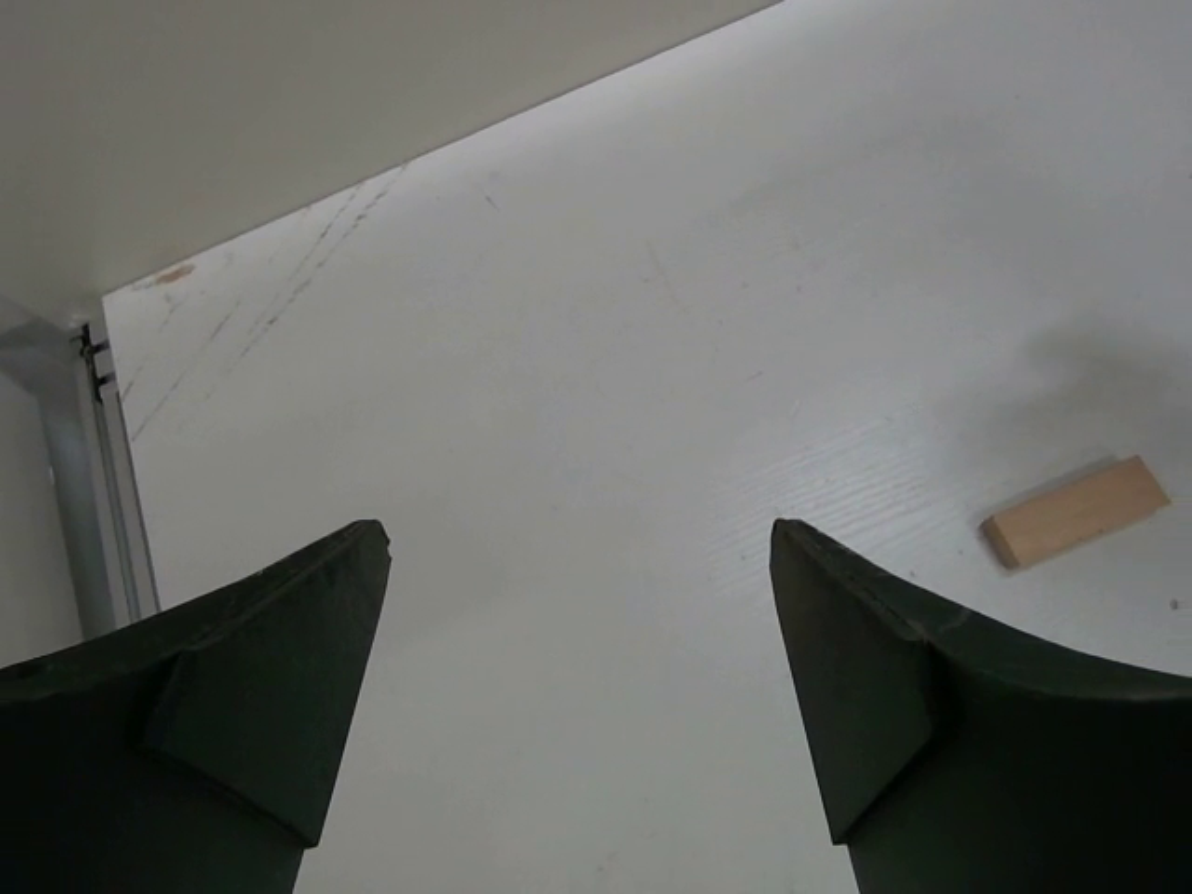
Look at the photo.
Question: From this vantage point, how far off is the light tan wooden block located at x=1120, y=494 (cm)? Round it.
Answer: Around 39 centimeters.

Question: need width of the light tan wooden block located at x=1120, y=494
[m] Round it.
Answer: Around 0.03 meters.

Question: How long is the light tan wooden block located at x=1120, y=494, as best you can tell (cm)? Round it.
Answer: Around 9 centimeters.

